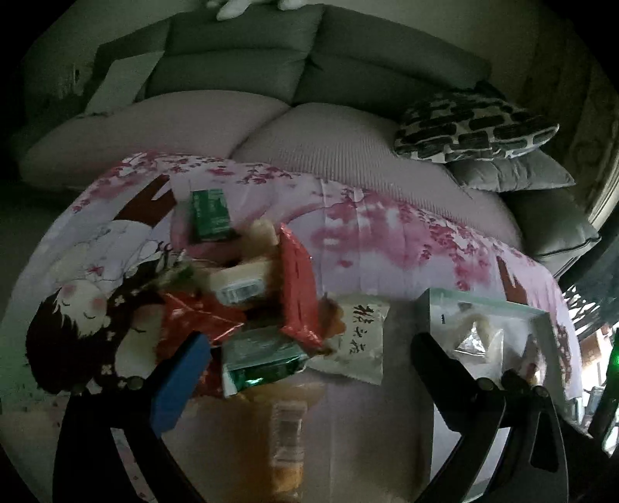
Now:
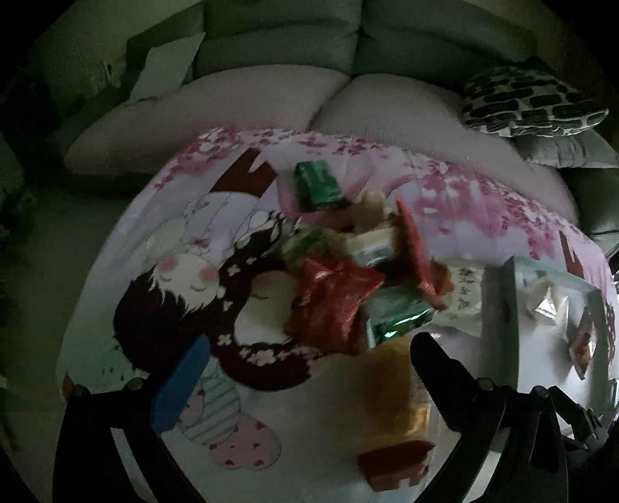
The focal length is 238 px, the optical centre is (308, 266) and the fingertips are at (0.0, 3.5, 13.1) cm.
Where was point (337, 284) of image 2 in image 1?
[192, 322]
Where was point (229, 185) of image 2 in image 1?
[130, 213]
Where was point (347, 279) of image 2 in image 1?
[205, 318]
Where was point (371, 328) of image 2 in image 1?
[228, 373]
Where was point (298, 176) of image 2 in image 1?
[192, 205]
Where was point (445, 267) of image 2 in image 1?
[336, 305]
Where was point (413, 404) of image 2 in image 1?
[275, 461]
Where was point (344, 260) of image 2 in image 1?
[208, 296]
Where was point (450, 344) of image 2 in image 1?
[340, 395]
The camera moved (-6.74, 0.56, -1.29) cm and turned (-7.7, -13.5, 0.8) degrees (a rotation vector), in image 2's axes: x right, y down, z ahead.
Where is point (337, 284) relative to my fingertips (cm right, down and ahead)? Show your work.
Match in image 1: (192, 322)
Lens distortion: too large to triangulate
Estimated depth: about 18.6 cm
Right of the camera = (x - centre x) * depth / focal length = (337 - 308) * 18.6 / 238 = 2.3 cm
Down from the camera = (y - centre y) * depth / focal length = (284 - 266) * 18.6 / 238 = 1.4 cm
Offset = (right, down, depth) - fingertips = (2.3, 1.4, 18.6) - (0.0, 3.5, 13.1) = (2.3, -2.1, 5.5) cm
Between the fingers? no
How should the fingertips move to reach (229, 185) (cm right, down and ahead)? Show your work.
Match in image 1: (130, 213)
Lens distortion: too large to triangulate
Estimated depth: about 30.0 cm
Right of the camera: about -10.9 cm
Down from the camera: about -11.1 cm
Offset = (right, down, depth) - fingertips = (-10.9, -11.1, 30.0) - (0.0, 3.5, 13.1) = (-10.9, -14.6, 16.9) cm
Between the fingers? no
